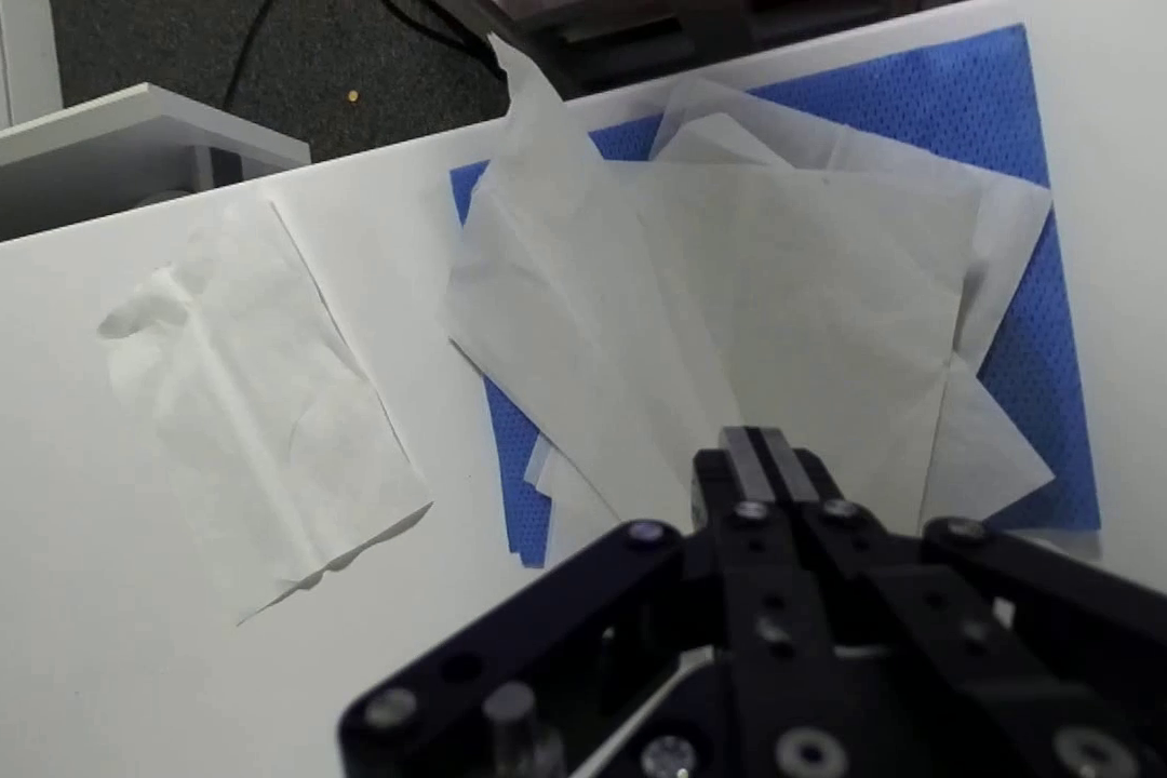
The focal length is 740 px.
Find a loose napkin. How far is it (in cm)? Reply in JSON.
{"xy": [263, 412], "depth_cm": 40.7}
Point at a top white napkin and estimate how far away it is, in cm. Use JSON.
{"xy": [664, 313], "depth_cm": 31.9}
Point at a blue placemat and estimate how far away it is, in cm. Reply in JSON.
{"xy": [1040, 390], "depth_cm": 28.2}
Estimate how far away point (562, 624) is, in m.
0.098
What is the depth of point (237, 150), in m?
0.603
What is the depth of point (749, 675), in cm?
8.1
